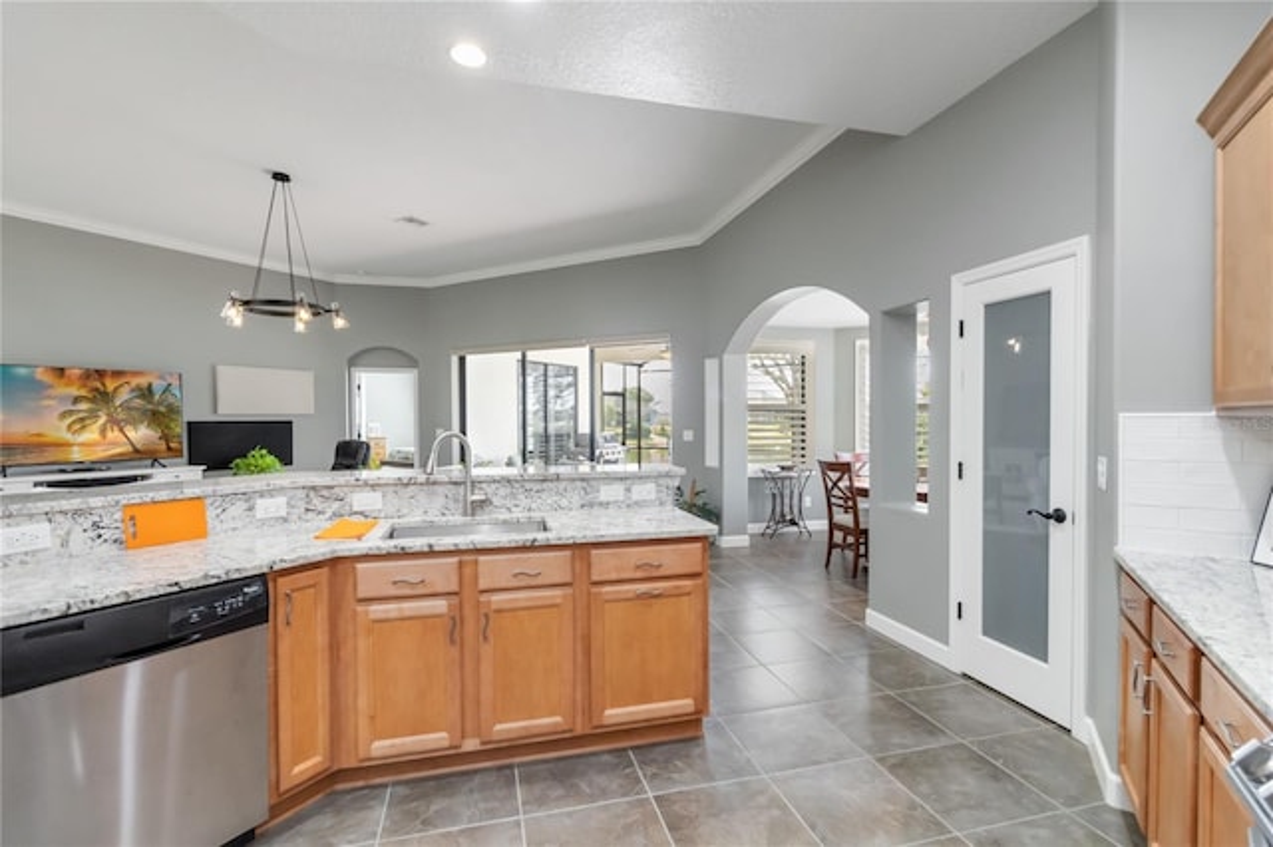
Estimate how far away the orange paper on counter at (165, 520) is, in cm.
224.8
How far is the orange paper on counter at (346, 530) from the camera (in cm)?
244.6
